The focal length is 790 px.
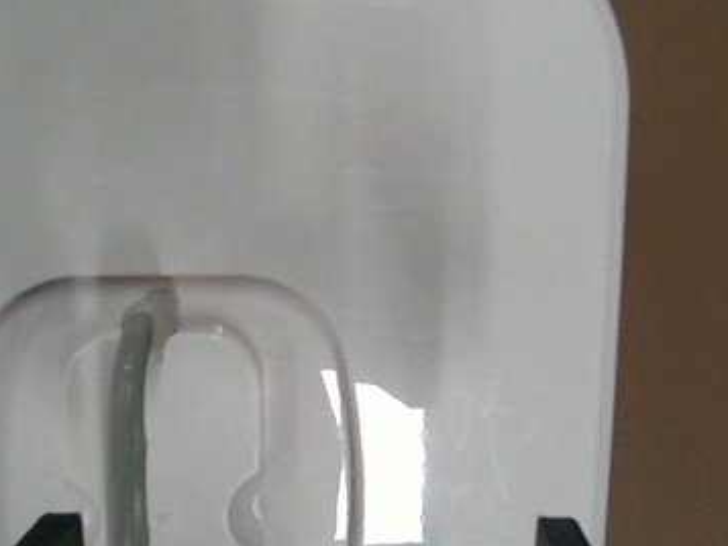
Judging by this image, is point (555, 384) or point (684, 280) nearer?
point (555, 384)

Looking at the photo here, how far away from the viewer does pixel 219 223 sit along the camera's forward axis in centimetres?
18.7

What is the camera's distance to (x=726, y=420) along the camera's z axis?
1.265ft

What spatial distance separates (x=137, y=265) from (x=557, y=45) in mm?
114

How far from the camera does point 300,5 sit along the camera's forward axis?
7.13 inches

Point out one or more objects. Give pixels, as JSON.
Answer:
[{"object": "thin clear handle bar", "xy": [131, 500]}]

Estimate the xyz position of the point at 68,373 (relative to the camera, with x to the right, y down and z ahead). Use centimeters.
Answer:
(-7.1, 2.4, 18.8)

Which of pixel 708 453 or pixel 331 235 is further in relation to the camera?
pixel 708 453

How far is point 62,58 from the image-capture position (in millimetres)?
176

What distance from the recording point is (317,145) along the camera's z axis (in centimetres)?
18.7

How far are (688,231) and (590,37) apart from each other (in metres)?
0.205

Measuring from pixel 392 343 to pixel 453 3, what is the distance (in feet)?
0.273

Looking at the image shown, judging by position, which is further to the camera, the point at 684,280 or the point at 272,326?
the point at 684,280

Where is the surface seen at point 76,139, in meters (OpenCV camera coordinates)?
(-0.066, -0.031, 0.180)

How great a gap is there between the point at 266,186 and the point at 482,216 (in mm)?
53

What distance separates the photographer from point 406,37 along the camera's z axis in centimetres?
18.6

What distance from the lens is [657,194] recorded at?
364 mm

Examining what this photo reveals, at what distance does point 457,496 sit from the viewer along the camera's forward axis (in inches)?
8.11
